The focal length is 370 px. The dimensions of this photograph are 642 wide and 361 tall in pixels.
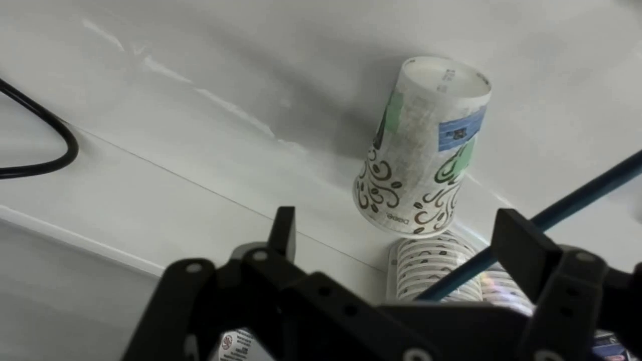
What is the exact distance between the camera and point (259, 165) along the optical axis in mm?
374

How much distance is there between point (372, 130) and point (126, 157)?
0.842ft

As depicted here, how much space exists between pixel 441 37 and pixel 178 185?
29.9cm

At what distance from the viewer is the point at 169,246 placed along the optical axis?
0.36 meters

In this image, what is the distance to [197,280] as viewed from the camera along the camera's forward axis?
101mm

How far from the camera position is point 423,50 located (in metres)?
0.26

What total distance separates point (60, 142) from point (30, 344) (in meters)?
0.18

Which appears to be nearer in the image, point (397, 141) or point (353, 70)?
point (397, 141)

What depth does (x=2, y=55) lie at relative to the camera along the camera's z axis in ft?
1.04

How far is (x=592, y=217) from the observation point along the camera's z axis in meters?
0.36

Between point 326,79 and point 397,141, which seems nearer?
point 397,141

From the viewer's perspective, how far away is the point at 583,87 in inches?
10.39

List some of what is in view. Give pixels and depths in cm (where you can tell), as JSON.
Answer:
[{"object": "cup", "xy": [416, 160], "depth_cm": 24.5}, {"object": "dark cable", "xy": [592, 188]}]

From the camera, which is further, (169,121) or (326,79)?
(169,121)

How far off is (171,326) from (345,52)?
0.23 metres

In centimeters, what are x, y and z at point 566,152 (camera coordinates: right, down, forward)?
(20.3, -2.5, 30.8)

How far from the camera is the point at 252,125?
33.5cm

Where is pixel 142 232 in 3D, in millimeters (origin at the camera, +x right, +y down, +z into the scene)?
(-176, 50, 357)
